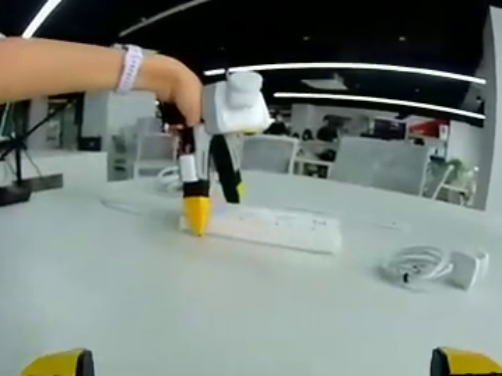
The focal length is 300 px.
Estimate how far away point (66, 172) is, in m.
1.704
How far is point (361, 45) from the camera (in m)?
3.208
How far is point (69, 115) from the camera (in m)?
3.943
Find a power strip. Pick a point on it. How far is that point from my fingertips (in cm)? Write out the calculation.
Where the fingertips would meet: pixel (288, 345), depth ~ 12.8 cm
Power strip: pixel (302, 231), depth ~ 34.3 cm
Ahead = object depth - fingertip depth = 34.3 - 12.8 = 21.5 cm
Right of the fingertips ~ 3.4 cm
Down from the fingertips ~ -4.8 cm
Straight-line distance = sqrt(ahead**2 + right**2 + down**2) = sqrt(21.5**2 + 3.4**2 + (-4.8)**2) = 22.3 cm
